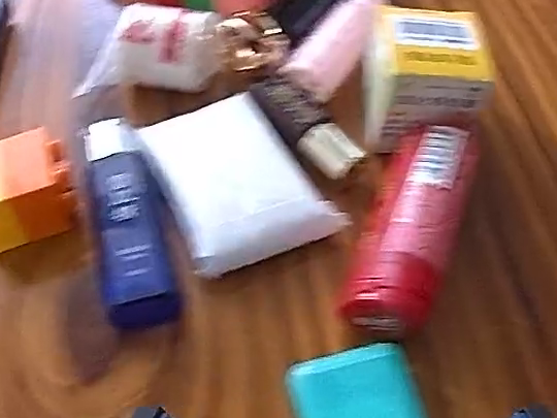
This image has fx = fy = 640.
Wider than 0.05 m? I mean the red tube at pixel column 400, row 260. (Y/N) N
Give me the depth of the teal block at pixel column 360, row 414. In camera coordinates, the teal block at pixel column 360, row 414 has a depth of 20.5 cm.
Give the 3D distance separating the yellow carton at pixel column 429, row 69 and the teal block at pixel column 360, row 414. Straight-line distance, the yellow carton at pixel column 429, row 69 to the teal block at pixel column 360, row 414: 13.5 cm.
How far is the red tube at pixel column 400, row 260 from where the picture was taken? Looking through the camera, the red tube at pixel column 400, row 260 is about 22.2 cm away.
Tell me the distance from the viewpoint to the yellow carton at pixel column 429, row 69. From the lens, the yellow carton at pixel column 429, row 69 is about 24.3 cm away.
